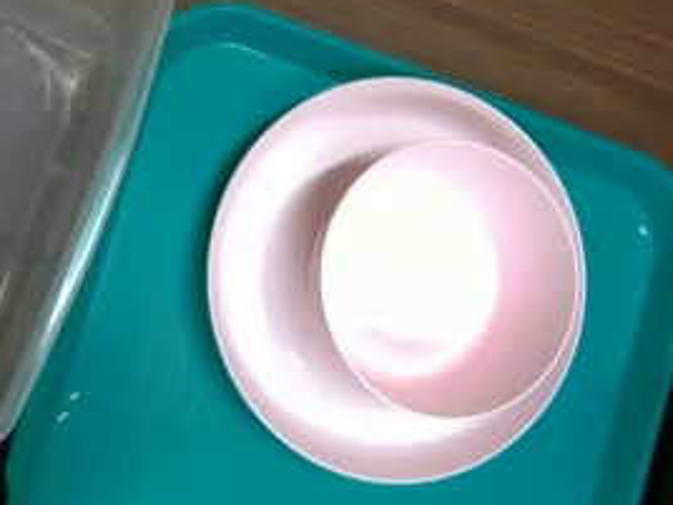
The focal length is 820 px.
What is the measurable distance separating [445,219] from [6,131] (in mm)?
211

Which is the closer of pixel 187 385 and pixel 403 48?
pixel 187 385

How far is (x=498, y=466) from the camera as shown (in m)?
0.426

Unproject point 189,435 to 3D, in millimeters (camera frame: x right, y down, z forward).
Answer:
(-68, 85, 369)

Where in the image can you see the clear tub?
(53,99)

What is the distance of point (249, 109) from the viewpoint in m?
0.391

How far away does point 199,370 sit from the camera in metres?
0.373

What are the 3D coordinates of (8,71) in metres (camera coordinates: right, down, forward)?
(-0.146, -0.082, 0.351)

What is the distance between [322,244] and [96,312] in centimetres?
10.6

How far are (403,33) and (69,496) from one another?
27.6 cm

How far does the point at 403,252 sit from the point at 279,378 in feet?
0.282

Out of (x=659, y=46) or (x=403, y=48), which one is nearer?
(x=403, y=48)

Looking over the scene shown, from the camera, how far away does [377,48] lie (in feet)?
1.385

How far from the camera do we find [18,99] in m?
0.352

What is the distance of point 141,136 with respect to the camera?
0.371 metres

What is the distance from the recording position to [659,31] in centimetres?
48.3

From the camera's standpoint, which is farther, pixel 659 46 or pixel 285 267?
pixel 659 46

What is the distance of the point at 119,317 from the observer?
361mm
